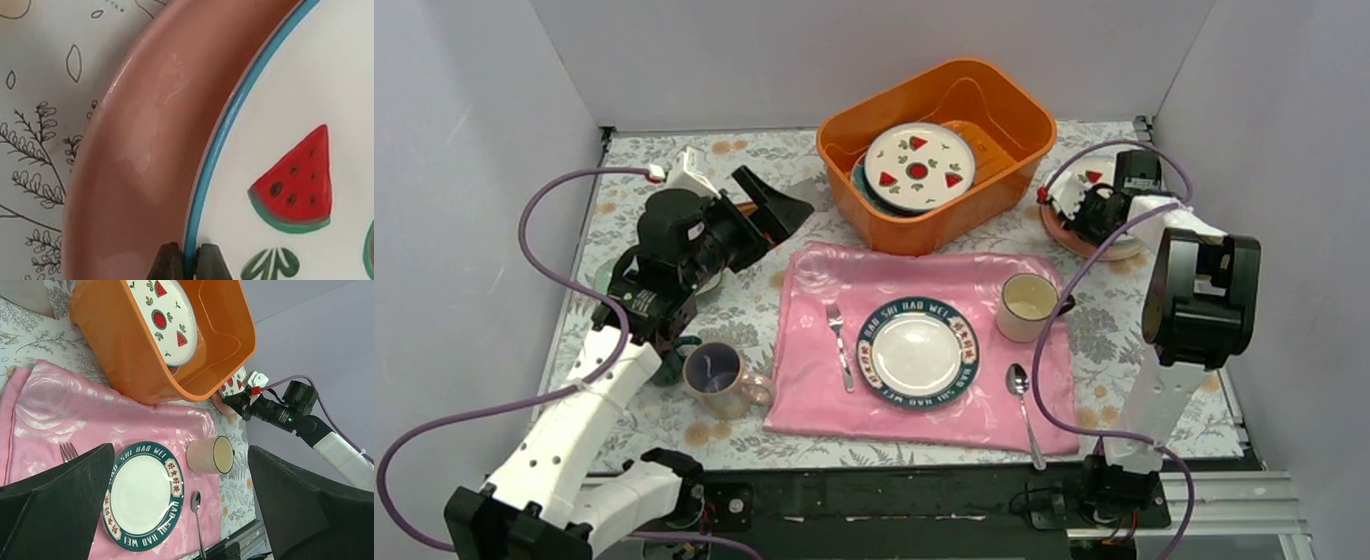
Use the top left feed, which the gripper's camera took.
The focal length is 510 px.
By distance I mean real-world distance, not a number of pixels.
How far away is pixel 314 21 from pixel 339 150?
42 mm

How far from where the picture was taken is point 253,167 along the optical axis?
0.505ft

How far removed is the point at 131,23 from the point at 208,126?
37 millimetres

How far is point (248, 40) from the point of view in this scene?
152 millimetres

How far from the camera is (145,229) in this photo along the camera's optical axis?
6.13 inches

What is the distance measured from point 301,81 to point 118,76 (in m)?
0.054

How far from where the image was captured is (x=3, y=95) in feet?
0.459

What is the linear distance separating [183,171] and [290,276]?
0.172 feet

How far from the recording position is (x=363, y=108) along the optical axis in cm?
16.4

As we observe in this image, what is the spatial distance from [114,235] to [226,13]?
0.073 metres

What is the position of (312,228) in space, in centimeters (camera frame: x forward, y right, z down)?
(16.7, 4.2, 3.0)

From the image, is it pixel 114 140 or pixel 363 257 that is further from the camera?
pixel 363 257

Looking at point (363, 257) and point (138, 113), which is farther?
point (363, 257)

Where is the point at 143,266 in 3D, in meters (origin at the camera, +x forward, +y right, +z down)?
(0.158, -0.014, 0.040)

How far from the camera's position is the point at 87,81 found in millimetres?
147

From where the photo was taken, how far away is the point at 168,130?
151 mm

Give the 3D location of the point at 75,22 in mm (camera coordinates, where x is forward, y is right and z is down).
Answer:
(143, -30, -32)

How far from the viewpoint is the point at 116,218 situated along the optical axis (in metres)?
0.151

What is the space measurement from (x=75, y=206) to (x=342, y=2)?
0.319 ft

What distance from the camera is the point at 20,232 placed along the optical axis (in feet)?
0.493
